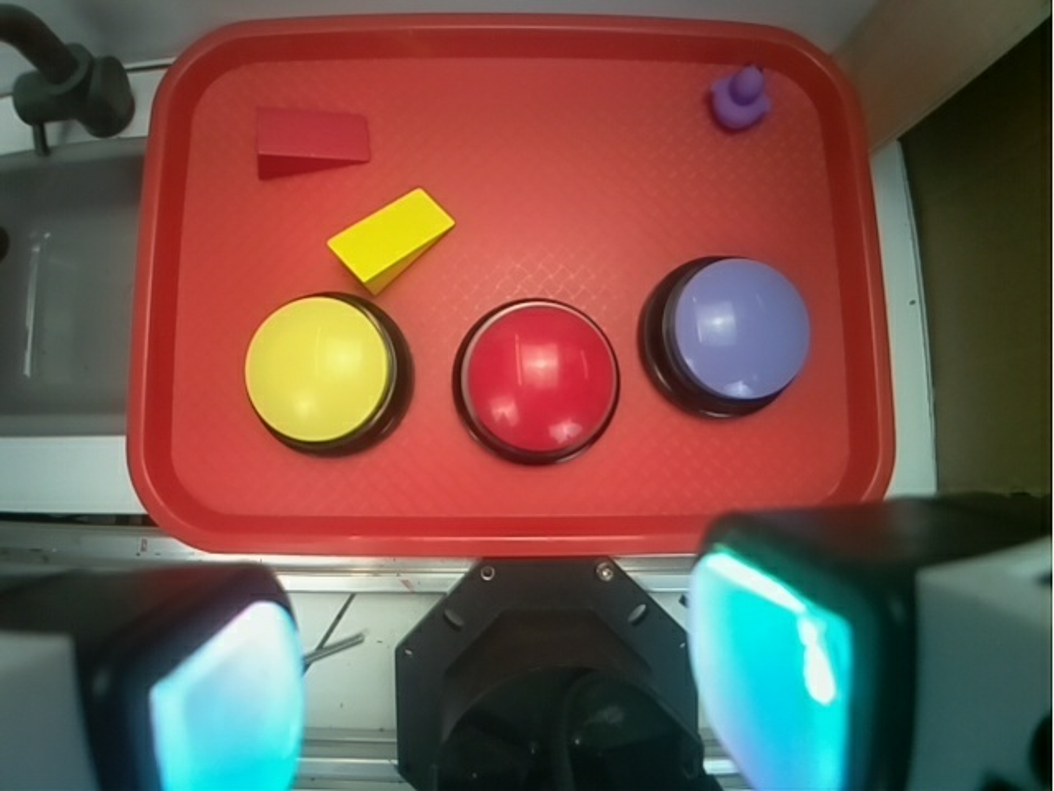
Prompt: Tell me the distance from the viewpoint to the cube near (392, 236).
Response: About 283 mm.

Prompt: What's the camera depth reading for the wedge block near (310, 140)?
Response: About 298 mm.

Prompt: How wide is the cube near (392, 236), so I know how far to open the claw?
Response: About 33 mm.

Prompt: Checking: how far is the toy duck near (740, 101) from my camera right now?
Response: About 297 mm.

